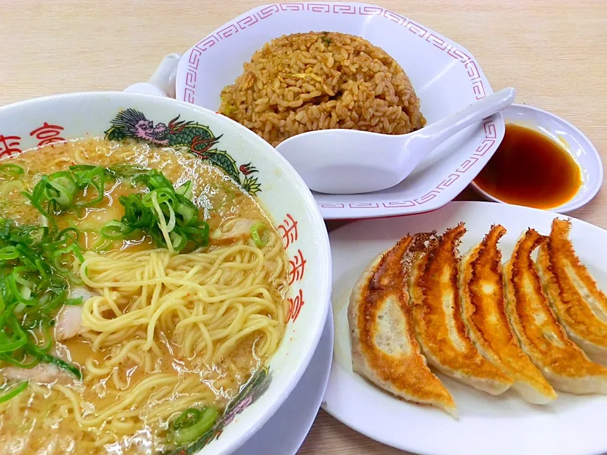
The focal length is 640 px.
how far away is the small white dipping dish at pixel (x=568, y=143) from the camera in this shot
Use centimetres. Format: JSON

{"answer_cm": 44.7}

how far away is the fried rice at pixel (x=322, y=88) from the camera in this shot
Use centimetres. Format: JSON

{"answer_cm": 39.8}

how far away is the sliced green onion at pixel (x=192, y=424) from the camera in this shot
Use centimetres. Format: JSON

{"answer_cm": 26.2}

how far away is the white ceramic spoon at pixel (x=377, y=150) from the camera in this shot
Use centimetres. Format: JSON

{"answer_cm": 37.8}

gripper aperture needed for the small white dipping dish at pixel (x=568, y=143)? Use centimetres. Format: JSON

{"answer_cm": 8.4}

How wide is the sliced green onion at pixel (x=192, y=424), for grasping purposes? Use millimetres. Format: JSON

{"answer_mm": 12}

